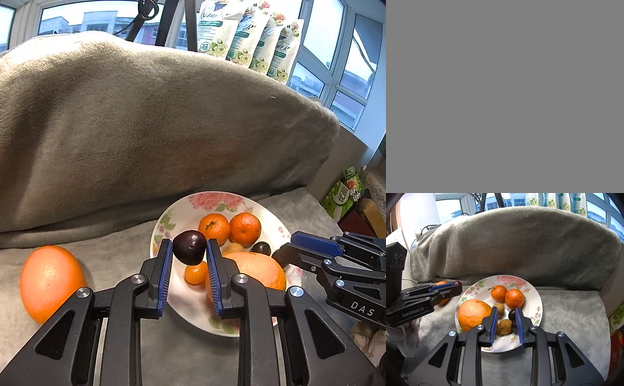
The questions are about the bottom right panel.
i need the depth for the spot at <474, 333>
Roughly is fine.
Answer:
Maybe 0.07 m.
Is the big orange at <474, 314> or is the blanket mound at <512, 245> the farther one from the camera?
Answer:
the blanket mound
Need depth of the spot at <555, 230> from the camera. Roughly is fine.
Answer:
0.13 m, roughly.
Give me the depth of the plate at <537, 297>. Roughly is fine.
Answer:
The plate at <537, 297> sits about 0.17 m away.
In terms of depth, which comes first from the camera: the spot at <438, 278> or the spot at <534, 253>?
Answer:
I'd say the spot at <534, 253>.
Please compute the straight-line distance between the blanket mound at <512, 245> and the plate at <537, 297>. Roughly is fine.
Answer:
It's about 0.11 m.
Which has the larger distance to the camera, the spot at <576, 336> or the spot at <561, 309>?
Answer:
The spot at <561, 309>.
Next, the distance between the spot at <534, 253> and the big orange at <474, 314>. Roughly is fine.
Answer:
Estimated: 0.16 m.
